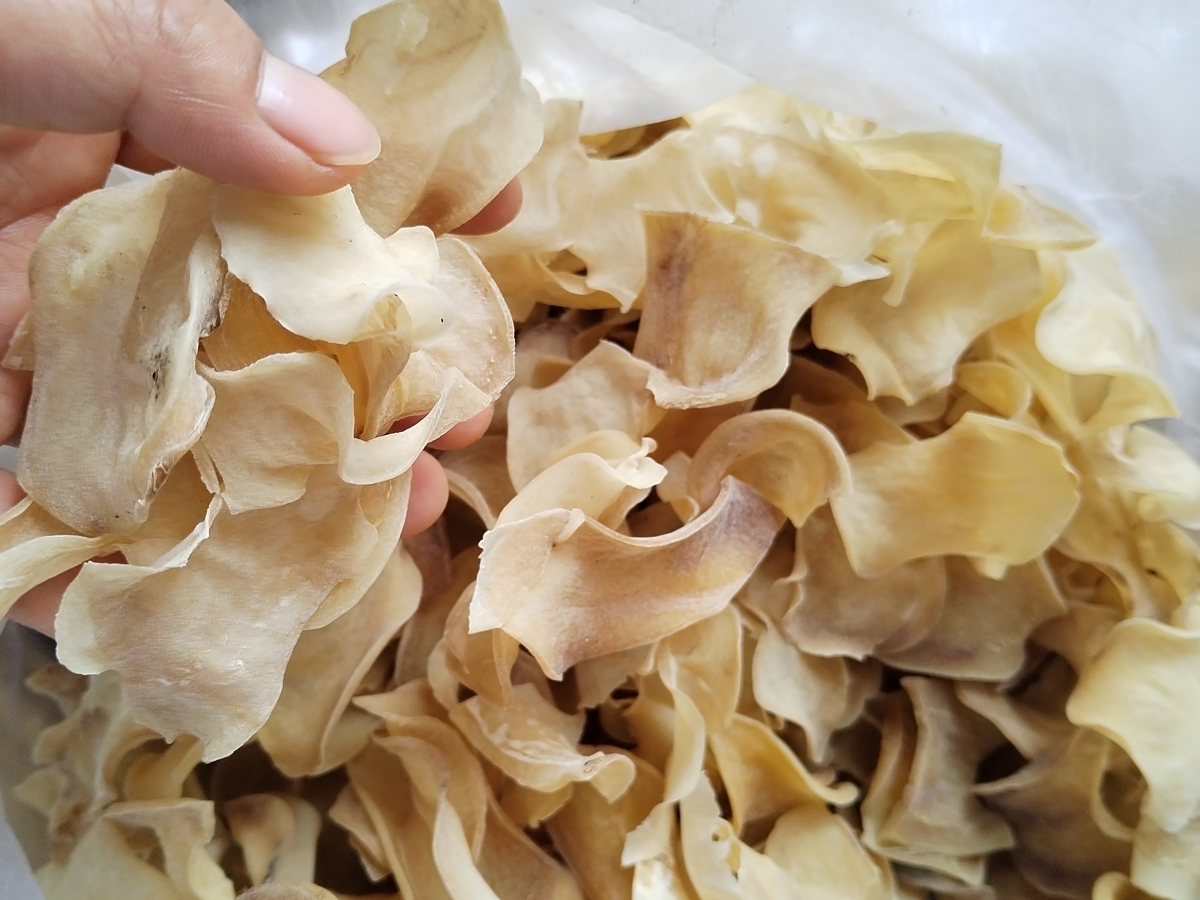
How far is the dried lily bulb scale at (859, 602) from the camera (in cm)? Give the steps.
Opposite edges: (790, 577), (946, 577)
Physical span ≈ 3.3 cm
Span in pixels = 946 − 790 = 156 px
Focal length ≈ 1330 px
Distance = focal length × physical span ÷ span in pixels = 1330 × 3.3 ÷ 156 = 28.1 cm
